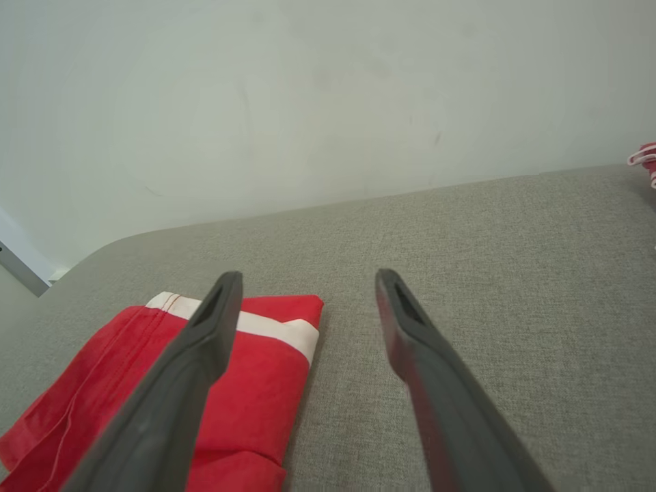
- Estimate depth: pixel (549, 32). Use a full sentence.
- Relative to the camera, pixel (549, 32) sits at a depth of 34.0 centimeters.
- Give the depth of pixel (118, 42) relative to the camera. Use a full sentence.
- The depth at pixel (118, 42) is 46.3 centimeters.
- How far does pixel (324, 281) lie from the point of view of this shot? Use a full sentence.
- In this image, the depth of pixel (324, 281) is roughly 24.7 centimeters.
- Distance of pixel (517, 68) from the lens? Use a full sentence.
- The distance between the lens and pixel (517, 68) is 36.8 centimeters.
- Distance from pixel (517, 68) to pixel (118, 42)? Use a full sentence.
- Taking depth into account, pixel (118, 42) and pixel (517, 68) are 52.6 centimeters apart.
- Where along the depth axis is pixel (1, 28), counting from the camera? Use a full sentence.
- In camera coordinates, pixel (1, 28) has a depth of 49.4 centimeters.
